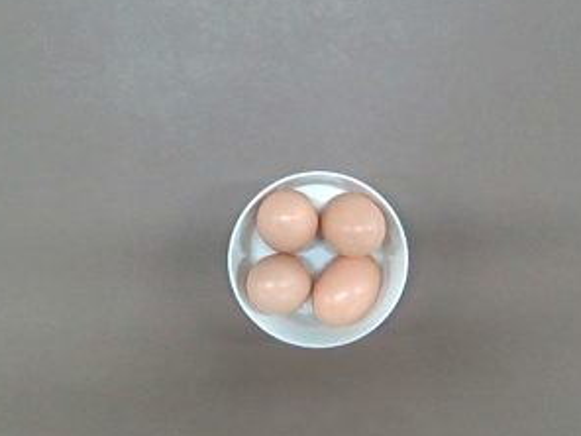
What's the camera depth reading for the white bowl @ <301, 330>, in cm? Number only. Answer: 51.3
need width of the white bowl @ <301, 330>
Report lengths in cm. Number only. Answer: 11.9
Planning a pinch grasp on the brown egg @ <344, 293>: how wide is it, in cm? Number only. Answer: 4.3
